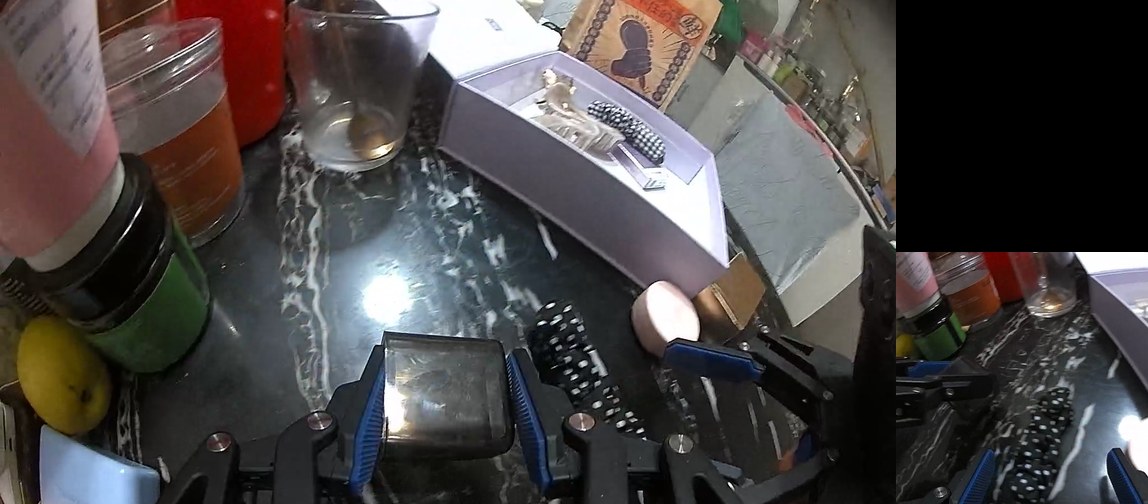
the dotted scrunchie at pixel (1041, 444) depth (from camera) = 13.4 centimeters
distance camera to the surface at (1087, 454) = 14.2 centimeters
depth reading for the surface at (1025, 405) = 19.1 centimeters
